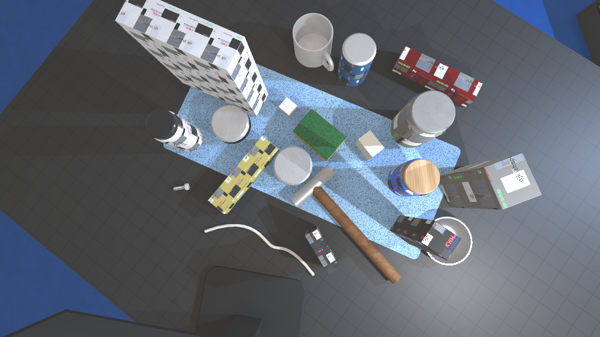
How much distance separates the camera from the box at pixel 322,250?
=> 62.8 centimeters.
How far is the point at 453,186 located from the can at pixel 230,124?
=> 48.2 centimeters.
What's the depth of the can at pixel 230,124 in this frame?
=> 70.4 centimeters.
From the camera, how far is the point at 303,26?
=> 71.2 centimeters.
Could you estimate how far the point at 398,299 is from the camera?
=> 68.7 centimeters.
